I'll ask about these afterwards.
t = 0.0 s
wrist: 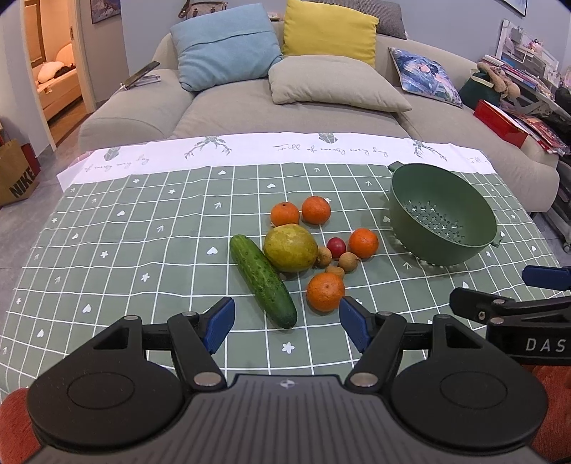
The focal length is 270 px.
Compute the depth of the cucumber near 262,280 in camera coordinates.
30.4 centimetres
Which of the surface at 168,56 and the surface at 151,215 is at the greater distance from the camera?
The surface at 168,56
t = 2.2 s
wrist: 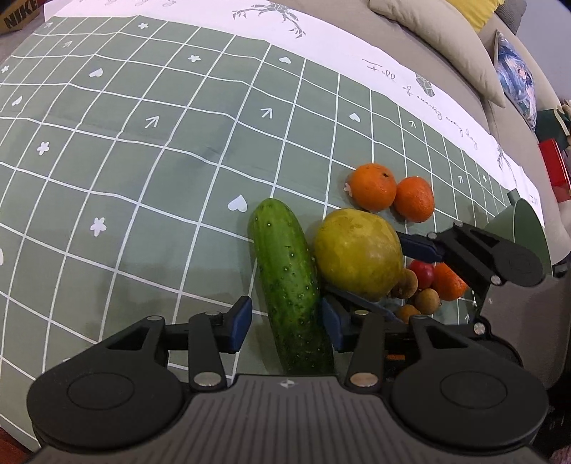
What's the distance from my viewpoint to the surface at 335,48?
30.7 centimetres
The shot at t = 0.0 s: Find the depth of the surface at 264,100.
75.9 centimetres
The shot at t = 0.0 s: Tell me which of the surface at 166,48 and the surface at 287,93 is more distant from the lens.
The surface at 166,48
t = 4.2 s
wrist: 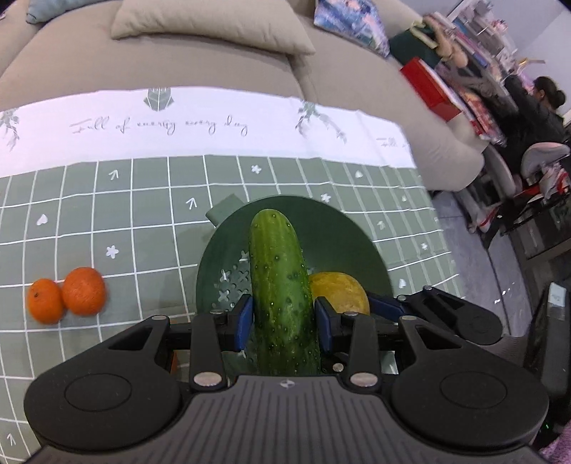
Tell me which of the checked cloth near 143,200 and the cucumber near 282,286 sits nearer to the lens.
The cucumber
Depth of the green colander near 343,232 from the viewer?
28.1 centimetres
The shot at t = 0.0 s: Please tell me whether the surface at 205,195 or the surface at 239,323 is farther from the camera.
The surface at 205,195
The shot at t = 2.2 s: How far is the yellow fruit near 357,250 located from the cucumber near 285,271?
4.6 centimetres
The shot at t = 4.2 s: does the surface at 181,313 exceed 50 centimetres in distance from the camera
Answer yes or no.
No
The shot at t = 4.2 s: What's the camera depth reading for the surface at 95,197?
24.1 centimetres
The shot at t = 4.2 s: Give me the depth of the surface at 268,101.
42.1 centimetres
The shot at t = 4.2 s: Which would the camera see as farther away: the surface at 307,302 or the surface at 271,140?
The surface at 271,140
